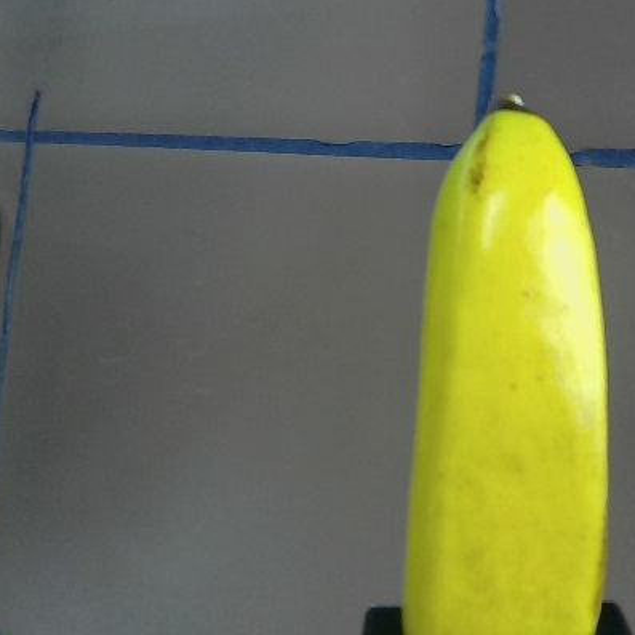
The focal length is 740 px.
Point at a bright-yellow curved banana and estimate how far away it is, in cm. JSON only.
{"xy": [506, 559], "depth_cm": 11.4}
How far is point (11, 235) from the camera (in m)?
0.61
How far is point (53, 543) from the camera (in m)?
0.56
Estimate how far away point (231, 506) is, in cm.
48.4
